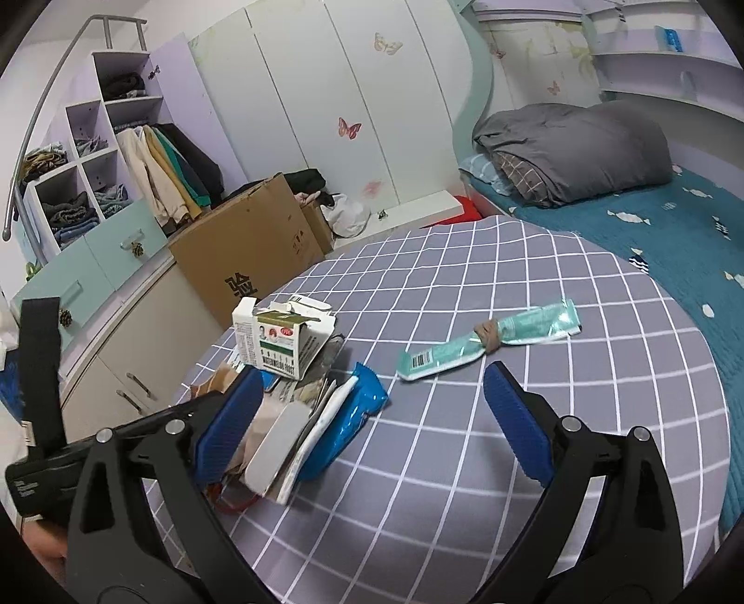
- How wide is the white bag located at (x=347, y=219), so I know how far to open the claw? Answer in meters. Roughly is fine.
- That'd be about 0.23 m.
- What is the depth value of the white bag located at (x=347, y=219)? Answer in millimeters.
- Close to 1352 mm.
